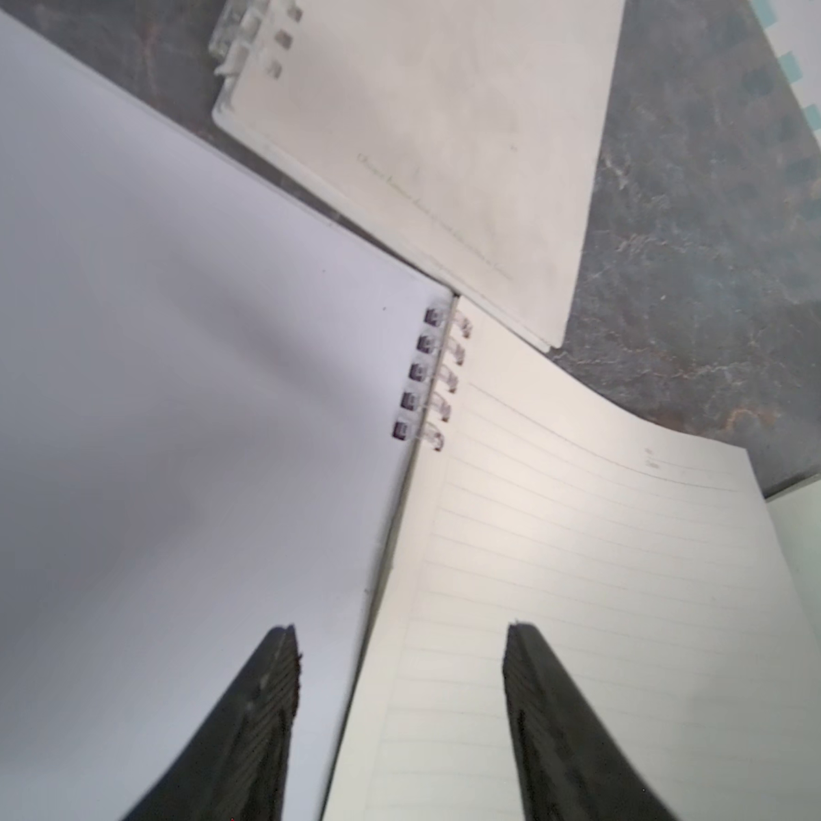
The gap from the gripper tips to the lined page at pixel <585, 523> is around 139 mm.
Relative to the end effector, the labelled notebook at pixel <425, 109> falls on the right.
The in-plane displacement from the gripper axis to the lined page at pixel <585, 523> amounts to 86 mm right and 51 mm down.
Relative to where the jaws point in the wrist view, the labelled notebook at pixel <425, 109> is 100 mm up.
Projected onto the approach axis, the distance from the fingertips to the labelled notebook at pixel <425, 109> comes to 129 mm.
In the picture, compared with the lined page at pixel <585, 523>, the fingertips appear lower.
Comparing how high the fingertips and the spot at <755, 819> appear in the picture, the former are higher.
